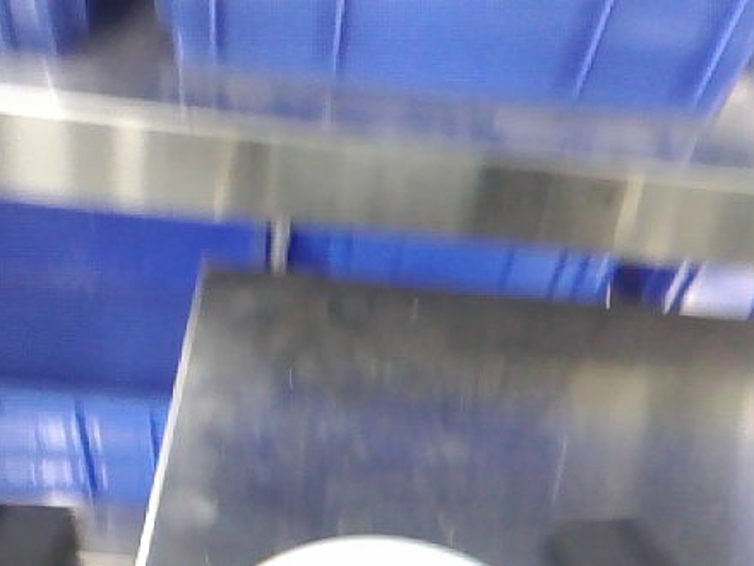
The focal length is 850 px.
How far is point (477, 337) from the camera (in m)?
0.484
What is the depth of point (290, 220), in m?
0.462
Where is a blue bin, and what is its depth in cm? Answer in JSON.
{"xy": [518, 264], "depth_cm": 93.9}
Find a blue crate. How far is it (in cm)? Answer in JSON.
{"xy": [636, 55], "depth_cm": 45.6}
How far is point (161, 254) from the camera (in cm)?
101.0
